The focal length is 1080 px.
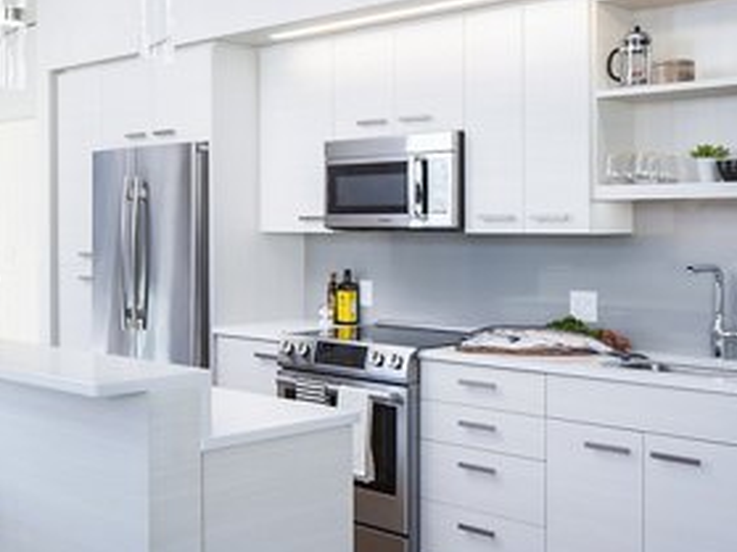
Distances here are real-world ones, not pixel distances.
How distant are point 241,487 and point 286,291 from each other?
9.15 feet

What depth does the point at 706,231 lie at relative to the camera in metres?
3.79

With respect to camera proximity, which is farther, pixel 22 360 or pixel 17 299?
pixel 17 299

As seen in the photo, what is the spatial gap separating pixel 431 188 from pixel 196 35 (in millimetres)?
1432

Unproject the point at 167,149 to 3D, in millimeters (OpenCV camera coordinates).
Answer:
(-932, -590, 5000)

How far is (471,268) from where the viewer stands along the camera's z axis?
454 centimetres

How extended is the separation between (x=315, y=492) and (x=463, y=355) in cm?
137

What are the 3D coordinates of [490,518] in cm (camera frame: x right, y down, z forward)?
(42, 83, 377)

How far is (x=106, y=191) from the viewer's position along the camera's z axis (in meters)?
5.36

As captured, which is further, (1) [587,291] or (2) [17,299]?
(2) [17,299]

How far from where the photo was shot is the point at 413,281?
4760 millimetres

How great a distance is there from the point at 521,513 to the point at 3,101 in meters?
5.52

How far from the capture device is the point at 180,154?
493 cm

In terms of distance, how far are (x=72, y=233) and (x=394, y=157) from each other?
2.22 m

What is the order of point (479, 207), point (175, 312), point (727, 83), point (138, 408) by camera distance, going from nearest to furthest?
point (138, 408) < point (727, 83) < point (479, 207) < point (175, 312)

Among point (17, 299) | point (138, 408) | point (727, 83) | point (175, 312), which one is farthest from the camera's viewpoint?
point (17, 299)

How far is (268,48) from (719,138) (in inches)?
86.1

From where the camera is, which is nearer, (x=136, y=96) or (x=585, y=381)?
(x=585, y=381)

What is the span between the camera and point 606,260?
13.4ft

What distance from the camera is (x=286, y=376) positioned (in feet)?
14.4

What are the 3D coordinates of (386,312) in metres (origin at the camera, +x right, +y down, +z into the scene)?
(0.08, 0.16, 4.87)

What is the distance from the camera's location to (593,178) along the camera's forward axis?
3.76 m

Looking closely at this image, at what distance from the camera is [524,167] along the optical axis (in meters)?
3.94
